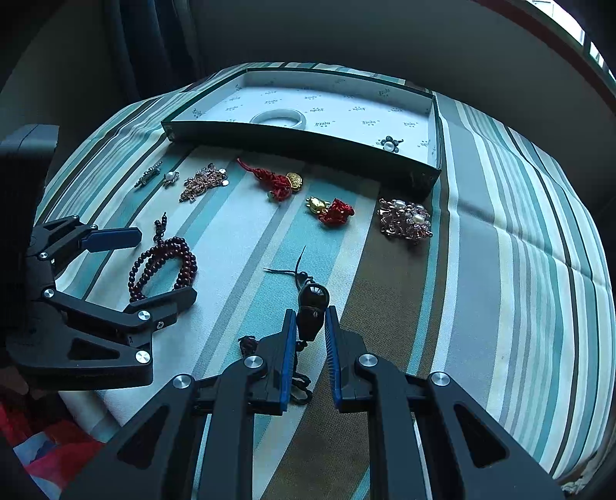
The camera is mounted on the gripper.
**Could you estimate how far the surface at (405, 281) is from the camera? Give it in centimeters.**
about 15.4 centimeters

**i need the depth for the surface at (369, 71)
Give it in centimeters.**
about 42.9 centimeters

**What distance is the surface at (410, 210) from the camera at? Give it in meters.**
about 0.168 meters

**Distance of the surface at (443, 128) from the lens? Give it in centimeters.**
about 26.6 centimeters

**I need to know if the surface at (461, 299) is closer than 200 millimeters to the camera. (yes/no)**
yes

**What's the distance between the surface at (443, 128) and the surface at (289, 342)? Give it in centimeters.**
about 34.9 centimeters

